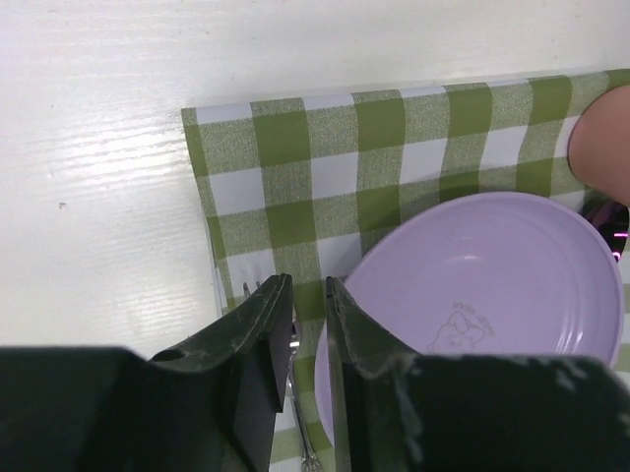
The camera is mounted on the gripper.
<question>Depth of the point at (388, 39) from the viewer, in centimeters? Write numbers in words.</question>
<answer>nineteen centimetres</answer>
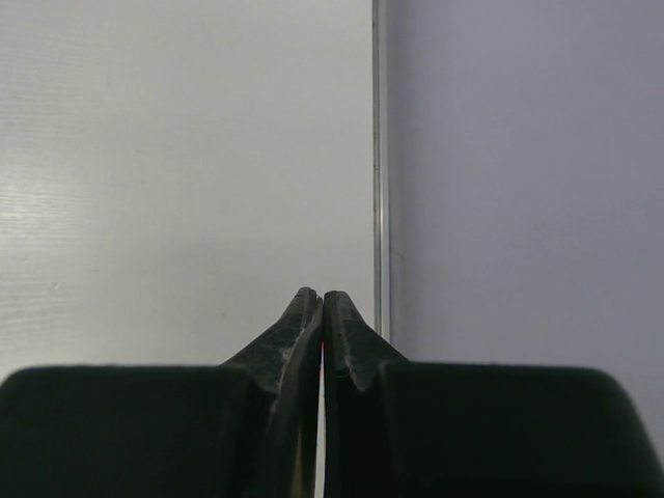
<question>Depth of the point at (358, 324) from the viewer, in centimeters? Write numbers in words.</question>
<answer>ten centimetres</answer>
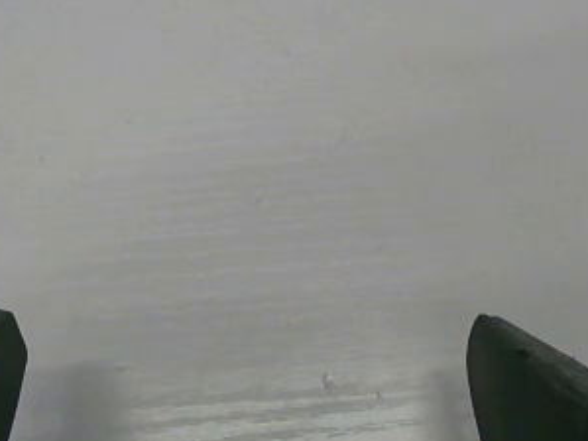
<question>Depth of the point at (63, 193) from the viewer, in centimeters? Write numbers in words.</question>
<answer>twenty centimetres</answer>
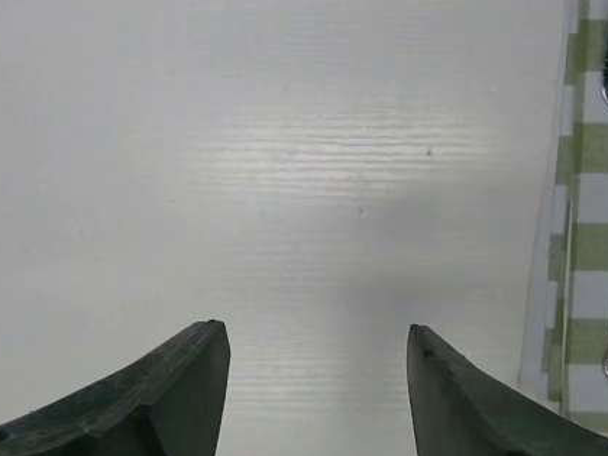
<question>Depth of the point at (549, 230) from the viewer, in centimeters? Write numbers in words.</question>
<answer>twenty-eight centimetres</answer>
